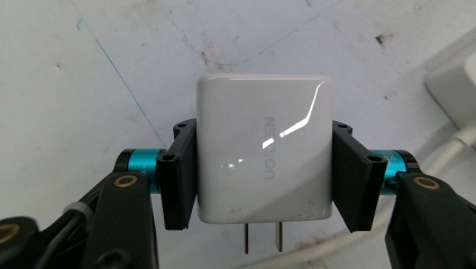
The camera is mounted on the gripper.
Input: How wide is the white UGREEN wall charger seen at column 265, row 120, so I know how far to open the claw, in meters? Tell me briefly.
Output: Roughly 0.048 m.
Input: the depth at the white UGREEN wall charger seen at column 265, row 120, in meters? Tell me briefly.
Output: Close to 0.087 m.
